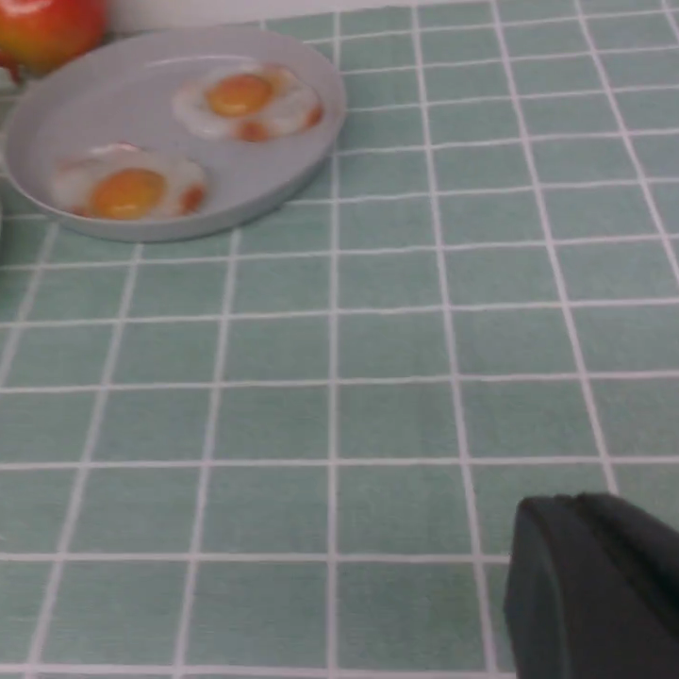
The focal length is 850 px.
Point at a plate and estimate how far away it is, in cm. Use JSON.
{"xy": [98, 105], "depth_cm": 51.5}
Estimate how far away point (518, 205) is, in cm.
40.7
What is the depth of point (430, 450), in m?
0.317
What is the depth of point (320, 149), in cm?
44.4
